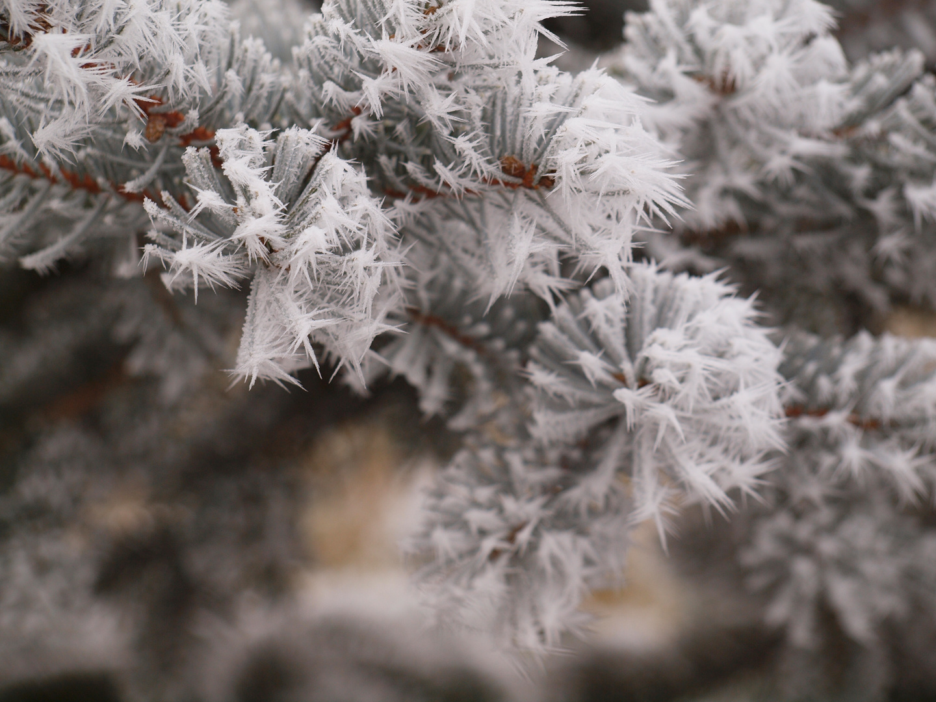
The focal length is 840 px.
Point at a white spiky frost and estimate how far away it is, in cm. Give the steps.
Position in the image: (661, 389)
Endpoints: (541, 325), (779, 446)
Size in pixels = sqrt((779 - 541)^2 + (446 - 325)^2) = 267 px
Actual size ≈ 5.9 cm
Distance = focal length * actual size / size in pixels = 840 * 5.9 / 267 = 18.6 cm
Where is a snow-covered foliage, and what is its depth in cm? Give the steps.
Position in the image: (284, 247)
Endpoints: (194, 148), (368, 348)
Size in pixels = sqrt((368 - 194)^2 + (348 - 148)^2) = 265 px
Actual size ≈ 4.7 cm
Distance = focal length * actual size / size in pixels = 840 * 4.7 / 265 = 14.9 cm
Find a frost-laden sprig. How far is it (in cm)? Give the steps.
Position in the image: (537, 181)
Endpoints: (400, 208), (661, 155)
Size in pixels = sqrt((661 - 400)^2 + (208 - 155)^2) = 266 px
Actual size ≈ 5.0 cm
Distance = focal length * actual size / size in pixels = 840 * 5.0 / 266 = 15.8 cm
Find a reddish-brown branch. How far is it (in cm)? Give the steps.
Position in the image: (446, 329)
Endpoints: (406, 308), (487, 352)
Size in pixels = sqrt((487 - 406)^2 + (352 - 308)^2) = 92 px
Actual size ≈ 2.3 cm
Distance = focal length * actual size / size in pixels = 840 * 2.3 / 92 = 21.0 cm
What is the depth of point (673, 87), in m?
0.214
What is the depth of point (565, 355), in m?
0.192
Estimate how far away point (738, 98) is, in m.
0.218
